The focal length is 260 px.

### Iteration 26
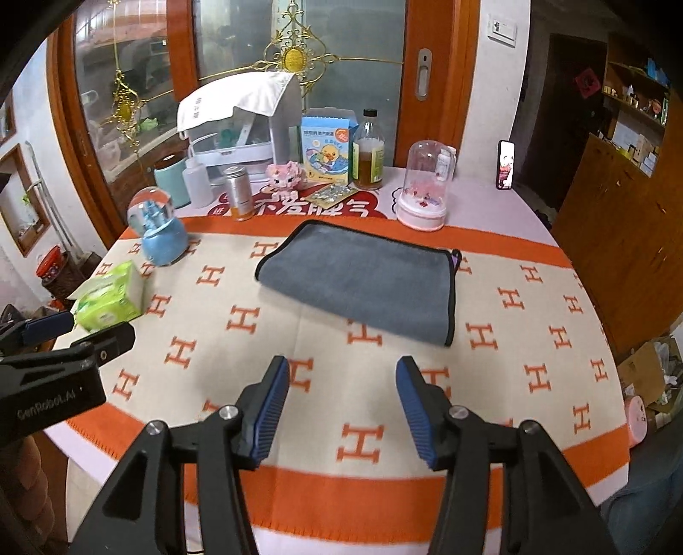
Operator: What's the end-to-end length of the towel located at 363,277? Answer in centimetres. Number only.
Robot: 29.8

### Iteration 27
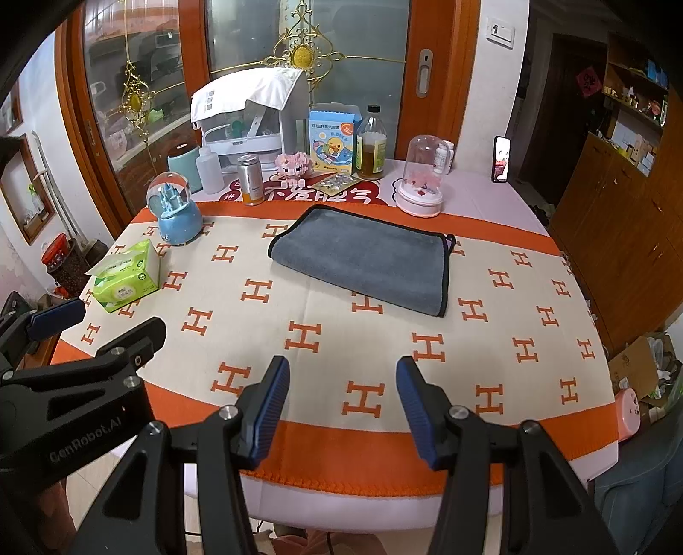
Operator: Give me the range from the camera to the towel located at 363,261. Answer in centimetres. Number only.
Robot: 43.0
